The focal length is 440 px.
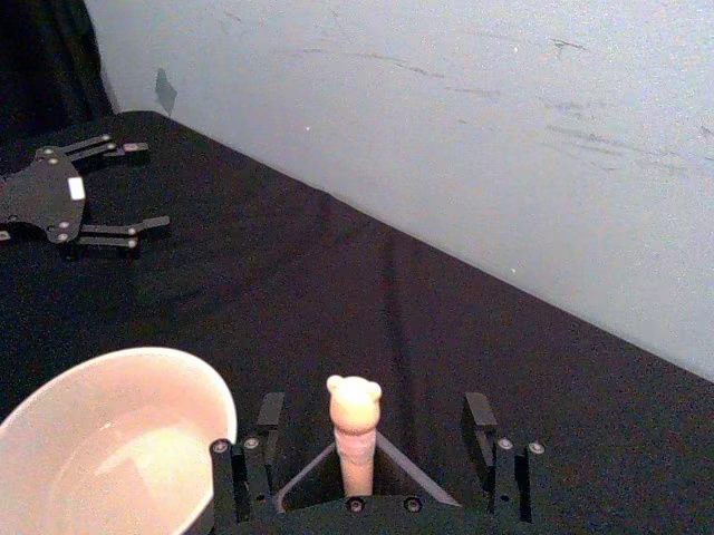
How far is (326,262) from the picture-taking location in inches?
18.06

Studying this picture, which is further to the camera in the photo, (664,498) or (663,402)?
(663,402)

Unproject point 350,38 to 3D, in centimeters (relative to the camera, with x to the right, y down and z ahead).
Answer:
(-0.3, -22.8, 43.3)

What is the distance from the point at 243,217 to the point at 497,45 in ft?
1.057

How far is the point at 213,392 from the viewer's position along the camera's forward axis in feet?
0.881

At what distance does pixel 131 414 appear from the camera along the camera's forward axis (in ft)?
0.972

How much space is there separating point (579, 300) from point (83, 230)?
0.412 metres

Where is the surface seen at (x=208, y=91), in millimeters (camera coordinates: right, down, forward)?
(-214, -258, 641)

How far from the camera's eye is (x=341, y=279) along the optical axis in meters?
0.439

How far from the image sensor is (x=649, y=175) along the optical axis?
1.041 ft

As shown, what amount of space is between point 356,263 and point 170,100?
491 millimetres

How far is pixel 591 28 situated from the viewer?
298 millimetres

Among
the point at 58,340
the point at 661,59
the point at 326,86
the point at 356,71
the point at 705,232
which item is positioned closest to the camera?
the point at 661,59

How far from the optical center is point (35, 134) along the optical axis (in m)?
0.820

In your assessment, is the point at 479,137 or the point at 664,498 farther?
the point at 479,137

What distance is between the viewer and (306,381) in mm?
347

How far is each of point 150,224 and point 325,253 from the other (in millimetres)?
192

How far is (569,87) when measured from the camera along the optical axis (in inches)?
12.80

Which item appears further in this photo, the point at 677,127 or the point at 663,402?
the point at 663,402

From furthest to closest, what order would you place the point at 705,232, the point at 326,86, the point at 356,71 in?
the point at 326,86 > the point at 356,71 > the point at 705,232

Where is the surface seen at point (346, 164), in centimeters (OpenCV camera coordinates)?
(-0.9, -12.3, 52.4)

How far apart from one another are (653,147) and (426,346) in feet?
0.734

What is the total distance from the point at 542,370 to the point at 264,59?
0.459 m
